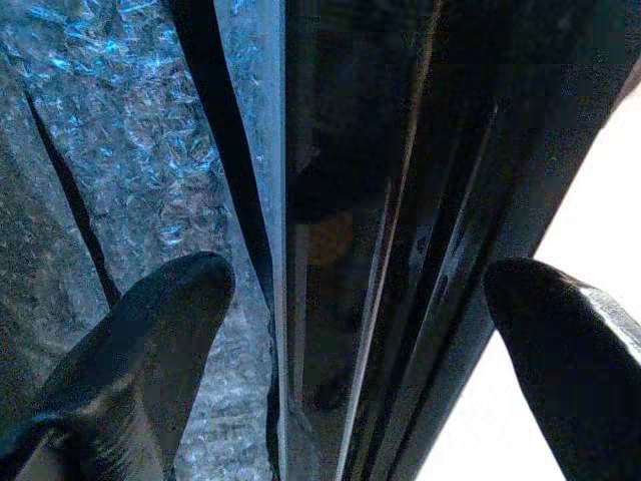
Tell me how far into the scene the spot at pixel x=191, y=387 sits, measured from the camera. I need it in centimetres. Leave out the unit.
7.9
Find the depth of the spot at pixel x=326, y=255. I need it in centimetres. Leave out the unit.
9.8
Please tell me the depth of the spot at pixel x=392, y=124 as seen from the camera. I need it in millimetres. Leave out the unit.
81
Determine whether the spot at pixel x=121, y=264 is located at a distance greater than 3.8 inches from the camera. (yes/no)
Yes
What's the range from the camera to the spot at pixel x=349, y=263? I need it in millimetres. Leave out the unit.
100
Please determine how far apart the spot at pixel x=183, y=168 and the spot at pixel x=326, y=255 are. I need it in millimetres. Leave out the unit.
48
